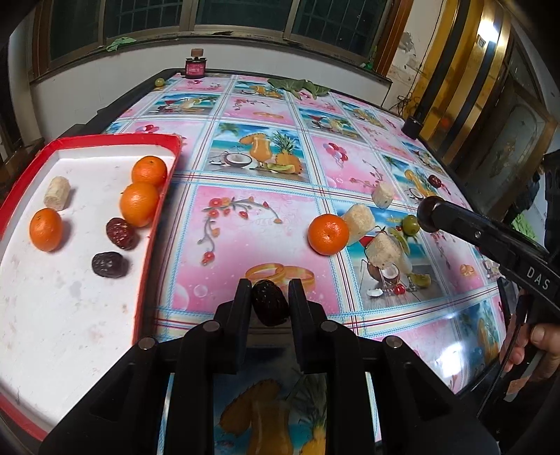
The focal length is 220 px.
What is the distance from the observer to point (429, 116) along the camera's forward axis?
3.501ft

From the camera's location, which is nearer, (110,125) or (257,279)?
(257,279)

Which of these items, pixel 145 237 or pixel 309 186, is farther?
pixel 309 186

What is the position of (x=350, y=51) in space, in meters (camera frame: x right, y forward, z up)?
(0.548, 1.012, 1.202)

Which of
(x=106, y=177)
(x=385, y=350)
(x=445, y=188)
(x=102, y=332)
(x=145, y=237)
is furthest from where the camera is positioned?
(x=445, y=188)

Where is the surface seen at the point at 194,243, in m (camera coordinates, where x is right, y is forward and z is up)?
(-0.061, 0.168, -0.011)

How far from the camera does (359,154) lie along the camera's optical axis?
1.074ft

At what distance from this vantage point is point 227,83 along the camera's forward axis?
0.464 m

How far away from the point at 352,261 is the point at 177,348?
164mm

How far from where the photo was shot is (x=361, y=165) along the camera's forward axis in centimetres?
30.5

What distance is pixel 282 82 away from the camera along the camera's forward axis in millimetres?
518

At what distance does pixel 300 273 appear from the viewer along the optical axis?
170 mm

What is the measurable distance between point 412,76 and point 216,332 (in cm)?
184.3

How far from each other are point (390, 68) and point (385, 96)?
0.784ft

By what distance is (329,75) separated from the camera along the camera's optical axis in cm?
110.3

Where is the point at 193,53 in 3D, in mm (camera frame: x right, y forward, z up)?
(-202, 405, 469)

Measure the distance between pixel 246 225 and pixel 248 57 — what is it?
130.6 centimetres

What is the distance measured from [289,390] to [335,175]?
246 millimetres

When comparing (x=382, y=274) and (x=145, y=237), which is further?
(x=382, y=274)

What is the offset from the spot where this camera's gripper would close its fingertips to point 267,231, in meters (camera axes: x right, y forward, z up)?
(-0.001, 0.059, 0.033)

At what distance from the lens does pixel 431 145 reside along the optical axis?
3.705ft

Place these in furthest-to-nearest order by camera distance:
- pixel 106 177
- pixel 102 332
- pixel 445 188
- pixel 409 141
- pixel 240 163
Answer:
pixel 409 141
pixel 445 188
pixel 240 163
pixel 106 177
pixel 102 332

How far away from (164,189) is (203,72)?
52.0 centimetres

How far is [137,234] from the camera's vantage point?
15.3 cm

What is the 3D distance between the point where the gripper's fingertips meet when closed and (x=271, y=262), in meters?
0.041

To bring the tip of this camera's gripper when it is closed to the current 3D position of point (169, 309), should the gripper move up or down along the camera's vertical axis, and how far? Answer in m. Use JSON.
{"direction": "down", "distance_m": 0.021}

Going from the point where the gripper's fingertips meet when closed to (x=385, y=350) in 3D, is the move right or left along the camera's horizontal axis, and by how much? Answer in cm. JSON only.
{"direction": "right", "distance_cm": 4.3}
